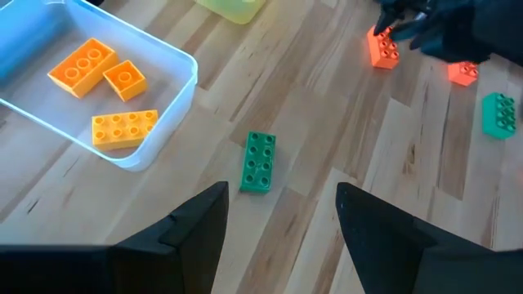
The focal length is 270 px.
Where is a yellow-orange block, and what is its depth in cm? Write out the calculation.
Location: (77, 74)
Endpoints: (62, 87), (108, 46)
Apparent size = sqrt((108 - 62)^2 + (87 - 46)^2) = 62 px
Real size: about 6.5 cm
Distance from the camera = focal length * real size / apparent size = 270 * 6.5 / 62 = 28.3 cm
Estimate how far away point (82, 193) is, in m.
0.260
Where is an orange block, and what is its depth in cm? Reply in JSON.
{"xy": [126, 78], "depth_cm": 29.4}
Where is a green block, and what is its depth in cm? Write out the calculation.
Location: (260, 143)
Endpoints: (255, 192), (262, 133)
Apparent size = sqrt((262 - 255)^2 + (192 - 133)^2) = 59 px
Real size: about 6.5 cm
Distance from the camera = focal length * real size / apparent size = 270 * 6.5 / 59 = 29.7 cm
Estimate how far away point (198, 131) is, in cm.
30.5
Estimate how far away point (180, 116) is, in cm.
29.2
